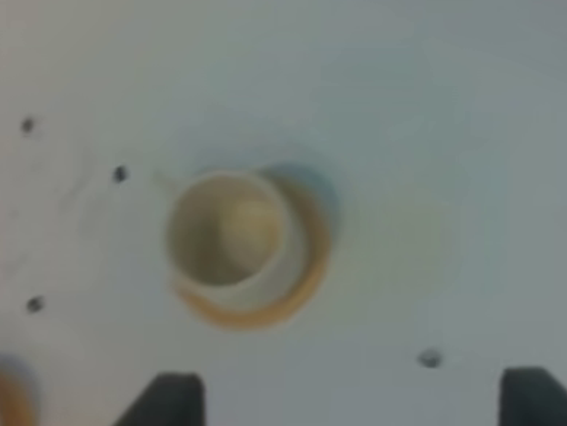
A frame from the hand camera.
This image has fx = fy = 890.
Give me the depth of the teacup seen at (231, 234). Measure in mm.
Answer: 400 mm or so.
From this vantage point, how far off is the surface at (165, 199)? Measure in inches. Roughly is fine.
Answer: That's 16 in.
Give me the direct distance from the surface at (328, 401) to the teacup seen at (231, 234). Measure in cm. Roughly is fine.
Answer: Roughly 9 cm in a straight line.
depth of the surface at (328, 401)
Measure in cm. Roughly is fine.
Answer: 37 cm.
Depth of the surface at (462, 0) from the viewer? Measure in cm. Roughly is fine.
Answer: Roughly 41 cm from the viewpoint.
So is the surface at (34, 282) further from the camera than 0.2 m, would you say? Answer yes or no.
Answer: yes
